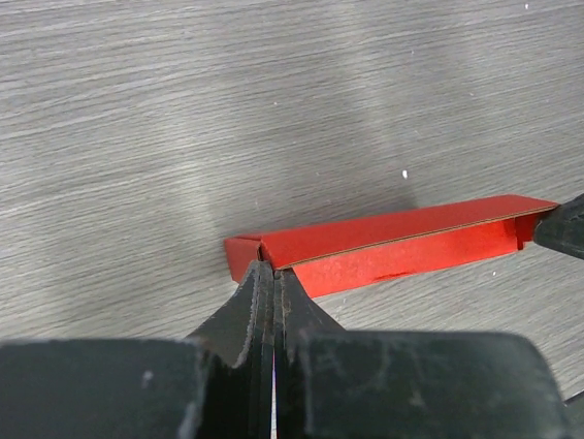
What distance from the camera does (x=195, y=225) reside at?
8.82 inches

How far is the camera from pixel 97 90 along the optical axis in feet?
0.70

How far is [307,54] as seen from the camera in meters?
0.25

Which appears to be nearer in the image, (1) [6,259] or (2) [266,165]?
(1) [6,259]

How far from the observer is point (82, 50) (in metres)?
0.21

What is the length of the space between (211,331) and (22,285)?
0.535ft

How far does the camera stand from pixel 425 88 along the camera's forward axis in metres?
0.28

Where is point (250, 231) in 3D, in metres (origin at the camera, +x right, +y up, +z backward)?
(-0.024, -0.007, -0.233)

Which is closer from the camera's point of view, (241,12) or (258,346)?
(258,346)

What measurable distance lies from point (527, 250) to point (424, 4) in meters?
0.19

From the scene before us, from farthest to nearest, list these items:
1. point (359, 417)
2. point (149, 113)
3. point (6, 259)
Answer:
point (149, 113) → point (6, 259) → point (359, 417)

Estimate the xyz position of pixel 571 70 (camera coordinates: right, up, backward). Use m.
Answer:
(0.218, 0.116, -0.320)

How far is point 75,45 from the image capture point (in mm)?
211

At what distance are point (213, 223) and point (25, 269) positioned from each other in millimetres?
96

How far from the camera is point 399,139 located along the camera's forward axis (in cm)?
26.8

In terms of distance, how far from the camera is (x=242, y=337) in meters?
0.08

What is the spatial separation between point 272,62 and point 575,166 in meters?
0.24
